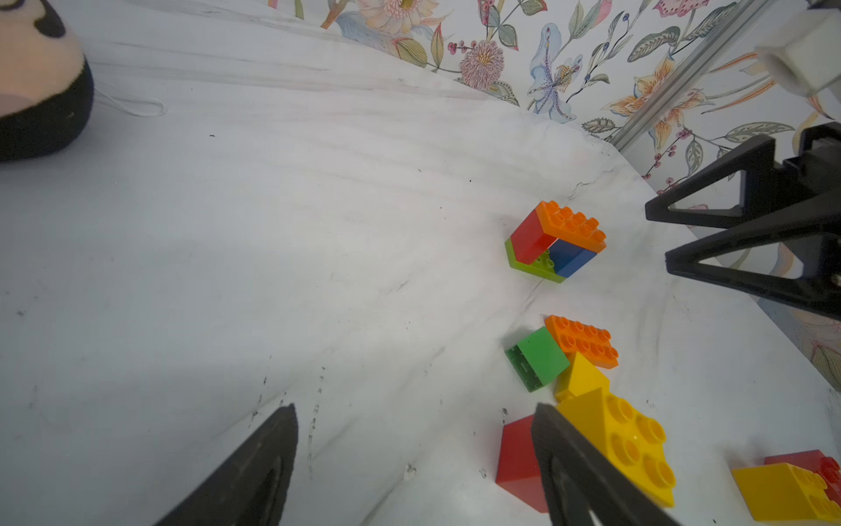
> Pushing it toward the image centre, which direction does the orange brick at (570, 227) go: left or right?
Left.
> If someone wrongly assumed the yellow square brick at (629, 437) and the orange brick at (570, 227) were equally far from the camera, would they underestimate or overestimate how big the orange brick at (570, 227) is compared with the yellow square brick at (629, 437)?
Underestimate.
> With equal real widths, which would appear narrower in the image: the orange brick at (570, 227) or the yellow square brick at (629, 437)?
The orange brick.
